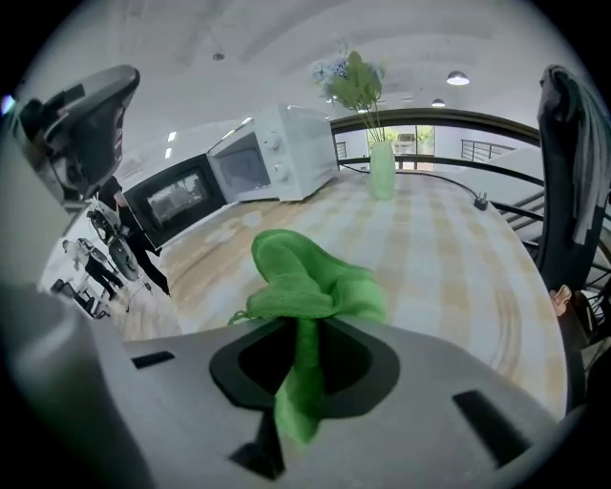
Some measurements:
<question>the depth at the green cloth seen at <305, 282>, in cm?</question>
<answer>around 10.9 centimeters</answer>
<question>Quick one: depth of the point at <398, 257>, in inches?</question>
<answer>around 6.2 inches</answer>
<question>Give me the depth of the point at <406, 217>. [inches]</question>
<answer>around 8.8 inches</answer>
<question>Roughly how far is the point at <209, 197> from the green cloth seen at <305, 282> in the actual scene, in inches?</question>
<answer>around 24.0 inches</answer>
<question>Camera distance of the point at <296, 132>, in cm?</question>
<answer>around 29.6 centimeters</answer>
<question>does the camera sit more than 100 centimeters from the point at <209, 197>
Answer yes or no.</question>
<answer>no</answer>
